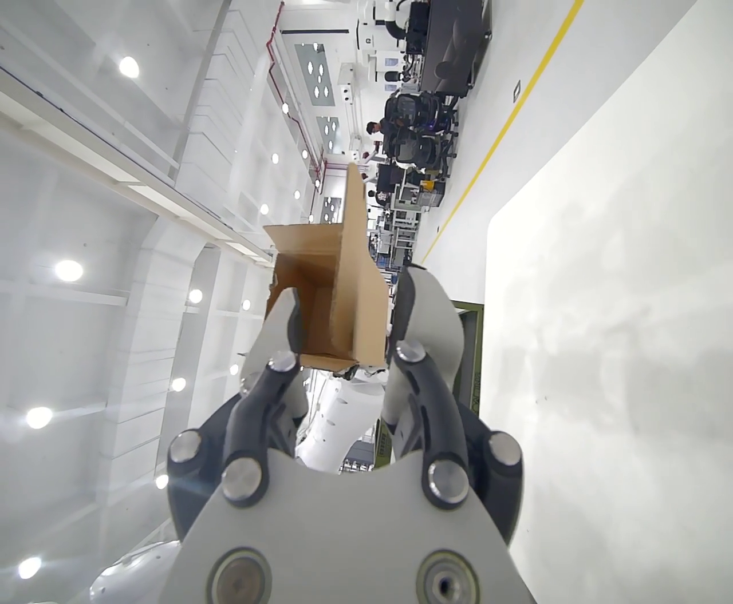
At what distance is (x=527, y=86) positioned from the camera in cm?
187.0

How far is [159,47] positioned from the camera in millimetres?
3546

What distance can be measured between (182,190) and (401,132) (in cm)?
340.1

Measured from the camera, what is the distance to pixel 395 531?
0.05m

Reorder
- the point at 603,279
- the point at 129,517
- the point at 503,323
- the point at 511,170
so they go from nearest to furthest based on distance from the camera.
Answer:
the point at 603,279 → the point at 503,323 → the point at 511,170 → the point at 129,517

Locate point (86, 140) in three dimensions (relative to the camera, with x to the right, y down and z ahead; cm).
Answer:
(-273.6, -161.1, 263.6)

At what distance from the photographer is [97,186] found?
327.0 cm

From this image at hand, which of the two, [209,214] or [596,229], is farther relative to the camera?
[209,214]

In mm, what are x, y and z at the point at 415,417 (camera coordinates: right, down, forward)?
(17, 33, 74)

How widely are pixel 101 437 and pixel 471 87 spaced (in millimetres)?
6907

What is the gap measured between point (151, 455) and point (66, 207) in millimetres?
3561

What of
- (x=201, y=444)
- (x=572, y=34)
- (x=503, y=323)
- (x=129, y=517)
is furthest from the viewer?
(x=129, y=517)

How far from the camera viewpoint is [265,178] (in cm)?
584.3

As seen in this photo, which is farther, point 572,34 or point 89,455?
point 89,455

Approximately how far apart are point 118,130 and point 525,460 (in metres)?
4.80

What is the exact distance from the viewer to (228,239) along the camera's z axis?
4.80 meters

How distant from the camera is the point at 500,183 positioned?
7.460 ft

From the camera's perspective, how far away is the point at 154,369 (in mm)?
3989

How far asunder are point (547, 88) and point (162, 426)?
239.13 inches

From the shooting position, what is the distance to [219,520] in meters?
0.05

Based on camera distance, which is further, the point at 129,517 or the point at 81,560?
the point at 129,517

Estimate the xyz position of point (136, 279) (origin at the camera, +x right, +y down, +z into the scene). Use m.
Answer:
(-3.058, -0.220, 3.809)

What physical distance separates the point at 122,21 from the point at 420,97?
4.05 metres
